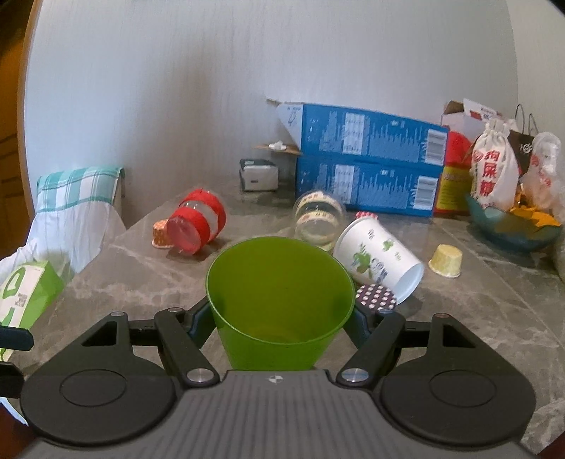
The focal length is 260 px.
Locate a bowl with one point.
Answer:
(512, 226)

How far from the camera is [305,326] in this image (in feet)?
0.482

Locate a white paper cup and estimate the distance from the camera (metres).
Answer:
(380, 260), 0.234 metres

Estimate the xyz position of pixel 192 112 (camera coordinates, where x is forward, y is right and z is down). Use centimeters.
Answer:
(68.7, -26.0, -37.2)

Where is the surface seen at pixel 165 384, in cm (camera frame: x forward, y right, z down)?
(4.9, -2.6, 3.3)

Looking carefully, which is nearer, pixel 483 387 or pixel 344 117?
pixel 483 387

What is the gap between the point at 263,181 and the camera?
0.621m

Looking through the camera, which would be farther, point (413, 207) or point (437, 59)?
point (437, 59)

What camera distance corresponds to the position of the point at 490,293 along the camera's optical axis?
249mm

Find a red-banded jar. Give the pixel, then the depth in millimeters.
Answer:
(196, 226), 306 millimeters

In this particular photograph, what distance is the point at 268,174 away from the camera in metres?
0.617

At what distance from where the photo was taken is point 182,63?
2.053 ft

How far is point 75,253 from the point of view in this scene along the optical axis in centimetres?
68.3

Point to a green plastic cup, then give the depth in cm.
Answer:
[279,304], 15.2 cm

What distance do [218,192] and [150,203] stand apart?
34.2cm

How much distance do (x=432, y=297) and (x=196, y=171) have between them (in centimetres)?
71.3

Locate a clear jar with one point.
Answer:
[320,221]

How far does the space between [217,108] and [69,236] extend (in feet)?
2.099

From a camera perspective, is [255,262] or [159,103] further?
[159,103]

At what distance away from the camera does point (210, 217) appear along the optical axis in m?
0.330

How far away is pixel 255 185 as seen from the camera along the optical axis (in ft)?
2.043

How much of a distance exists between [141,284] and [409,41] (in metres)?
0.915
